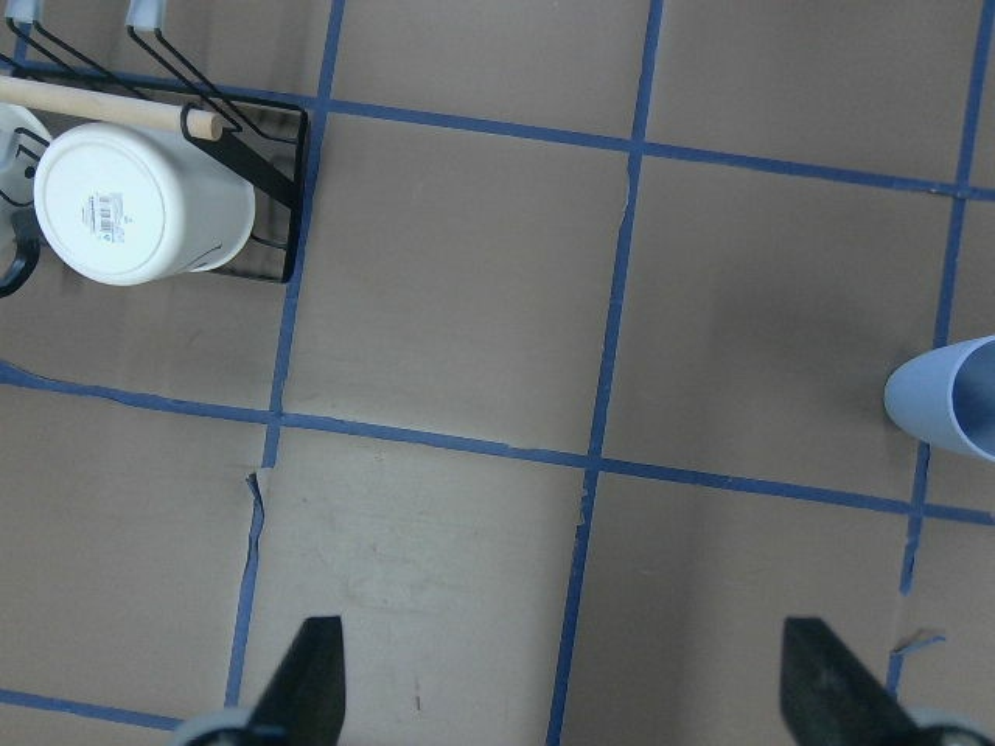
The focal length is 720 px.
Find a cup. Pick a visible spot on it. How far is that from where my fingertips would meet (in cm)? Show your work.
Where the fingertips would meet: pixel (557, 634), depth ≈ 16.0 cm
Cup: pixel (136, 205), depth ≈ 38.0 cm
Ahead = object depth − fingertip depth = 38.0 − 16.0 = 22.0 cm
Right of the fingertips ≈ -20.6 cm
Down from the fingertips ≈ -14.7 cm
Distance = √(ahead² + right² + down²) = √(22.0² + (-20.6)² + (-14.7)²) = 33.5 cm
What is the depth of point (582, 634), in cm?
53.1
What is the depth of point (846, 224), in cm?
53.3
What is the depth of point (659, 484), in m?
0.532
